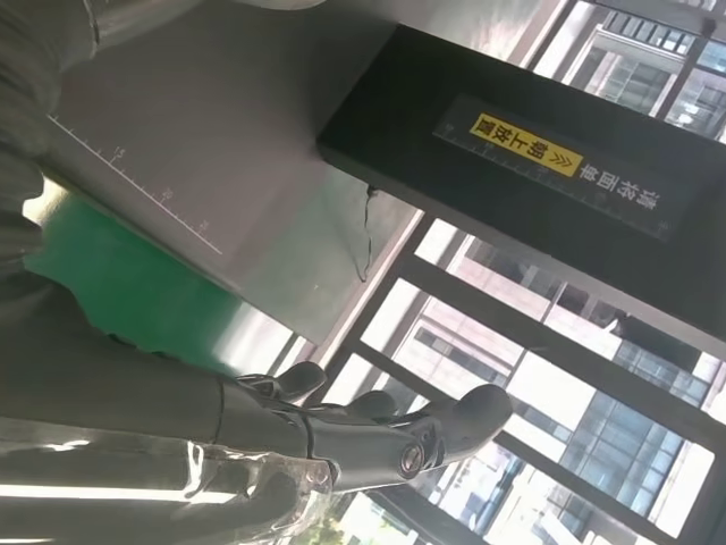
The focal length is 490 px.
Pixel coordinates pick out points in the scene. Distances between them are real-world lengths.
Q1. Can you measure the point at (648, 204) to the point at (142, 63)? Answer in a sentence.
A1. Between the point at (648, 204) and the point at (142, 63), the distance is 35.6 cm.

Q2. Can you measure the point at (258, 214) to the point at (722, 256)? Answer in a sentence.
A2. Between the point at (258, 214) and the point at (722, 256), the distance is 36.1 cm.

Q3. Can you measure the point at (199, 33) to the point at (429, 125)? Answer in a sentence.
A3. Between the point at (199, 33) and the point at (429, 125), the distance is 20.3 cm.

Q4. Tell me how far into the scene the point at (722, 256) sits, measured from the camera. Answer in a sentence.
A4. Judging by eye, the point at (722, 256) is 34.4 cm from the camera.

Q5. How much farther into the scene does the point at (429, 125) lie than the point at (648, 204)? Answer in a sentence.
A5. Depth-wise, the point at (429, 125) exceeds the point at (648, 204) by 5.9 cm.

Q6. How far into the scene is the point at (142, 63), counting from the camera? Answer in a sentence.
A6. The image puts the point at (142, 63) at a depth of 26.9 cm.

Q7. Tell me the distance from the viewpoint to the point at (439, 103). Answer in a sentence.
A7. The depth of the point at (439, 103) is 42.7 cm.

